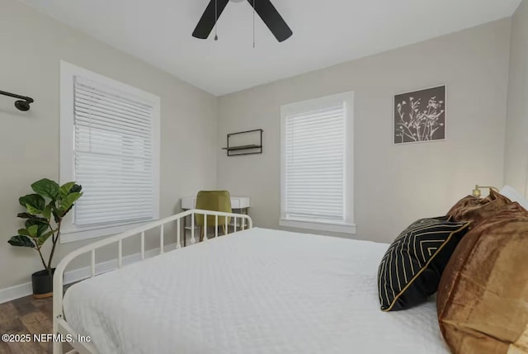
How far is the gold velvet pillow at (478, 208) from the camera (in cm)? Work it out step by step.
Endpoints: (451, 219), (502, 195)
Real span ≈ 26.1 cm
Apparent span = √((502 - 451)² + (219 - 195)²) = 56 px
Focal length ≈ 240 px
Distance from the camera = focal length × real span / apparent span = 240 × 26.1 / 56 = 111.9 cm
